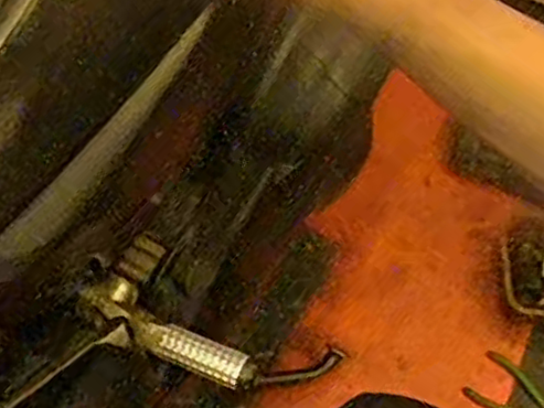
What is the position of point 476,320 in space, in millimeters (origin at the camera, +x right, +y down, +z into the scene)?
(261, 149, 946)

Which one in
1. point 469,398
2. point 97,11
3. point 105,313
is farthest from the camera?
point 469,398

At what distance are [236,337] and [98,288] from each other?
42.4 centimetres

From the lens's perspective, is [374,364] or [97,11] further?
[374,364]

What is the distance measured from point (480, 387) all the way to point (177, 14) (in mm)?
662

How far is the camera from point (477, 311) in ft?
3.107

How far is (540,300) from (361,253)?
234 millimetres

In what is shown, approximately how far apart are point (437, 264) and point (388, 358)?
0.139 metres

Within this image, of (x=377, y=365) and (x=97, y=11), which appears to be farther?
(x=377, y=365)

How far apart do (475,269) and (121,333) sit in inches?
22.64

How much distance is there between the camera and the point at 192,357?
509 mm

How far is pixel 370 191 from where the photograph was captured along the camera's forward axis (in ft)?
3.173

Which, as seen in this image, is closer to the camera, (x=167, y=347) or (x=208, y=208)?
(x=167, y=347)

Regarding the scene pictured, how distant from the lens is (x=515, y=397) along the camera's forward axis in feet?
2.959

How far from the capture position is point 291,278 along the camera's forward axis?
0.930 m

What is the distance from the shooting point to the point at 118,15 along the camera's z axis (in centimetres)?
44.0

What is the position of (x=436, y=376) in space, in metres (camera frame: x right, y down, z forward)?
(0.205, 0.215, 0.918)

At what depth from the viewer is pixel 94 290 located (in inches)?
20.05

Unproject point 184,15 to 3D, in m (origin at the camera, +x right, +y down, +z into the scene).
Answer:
(-0.052, -0.112, 0.441)

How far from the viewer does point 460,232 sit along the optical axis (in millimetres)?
948

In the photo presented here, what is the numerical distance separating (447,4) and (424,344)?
2.105 feet

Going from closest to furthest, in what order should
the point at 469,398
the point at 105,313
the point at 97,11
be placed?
the point at 97,11 → the point at 105,313 → the point at 469,398

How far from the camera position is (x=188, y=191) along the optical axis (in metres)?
0.903
